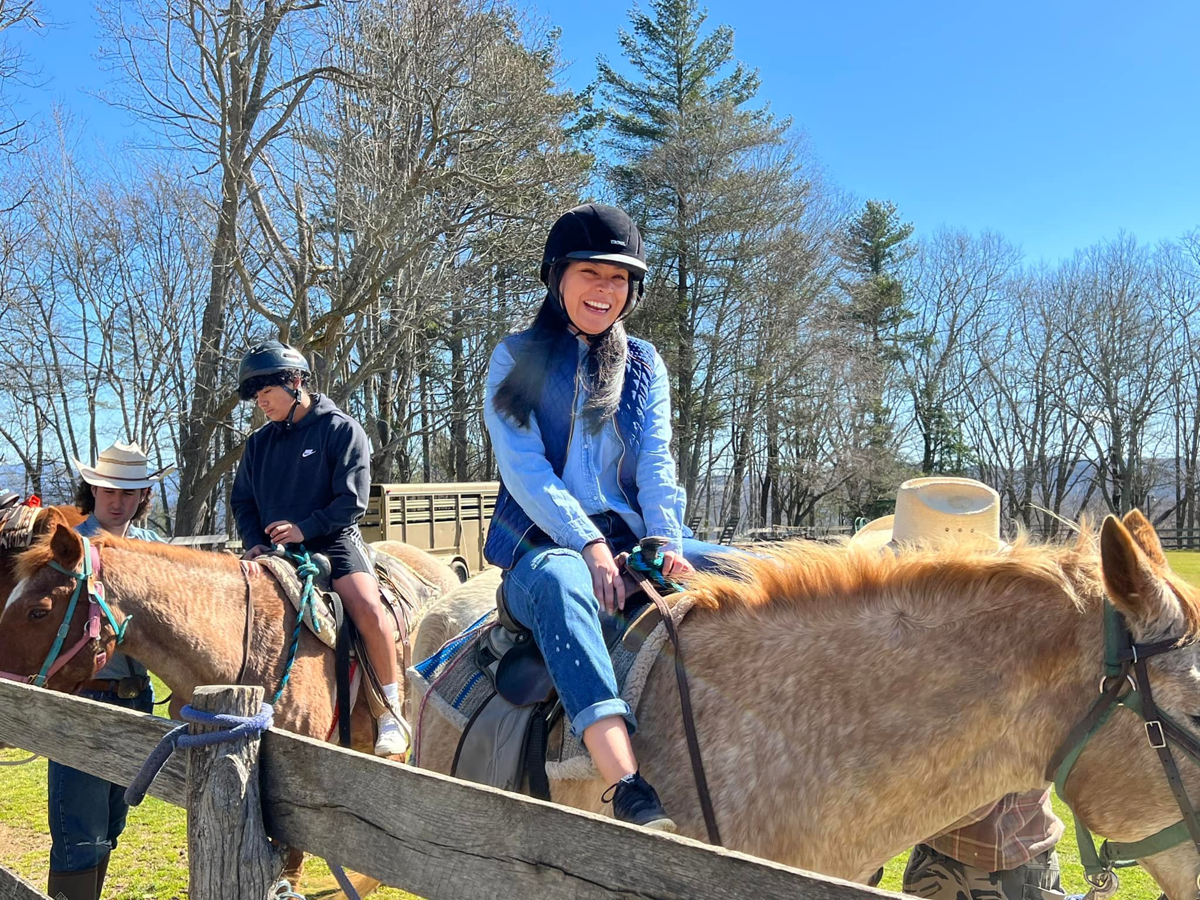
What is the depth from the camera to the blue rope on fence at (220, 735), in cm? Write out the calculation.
Edge pixels: (124, 792), (273, 707)
Physical span parallel to the image plane ≈ 36.1 cm
Span in pixels = √((273 - 124)² + (792 - 707)²) = 172 px
Focal length ≈ 810 px
Depth = focal length · physical span / span in pixels = 810 · 36.1 / 172 = 170.0 cm
